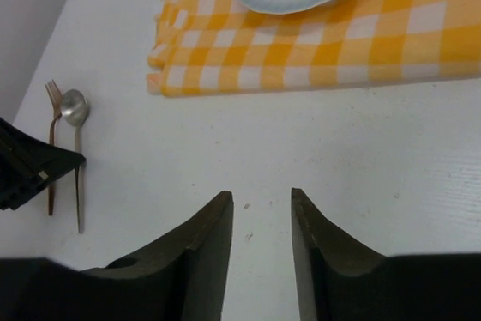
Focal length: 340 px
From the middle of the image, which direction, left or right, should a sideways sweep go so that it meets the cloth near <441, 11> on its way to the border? Right.
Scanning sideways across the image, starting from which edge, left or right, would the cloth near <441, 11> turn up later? Left.
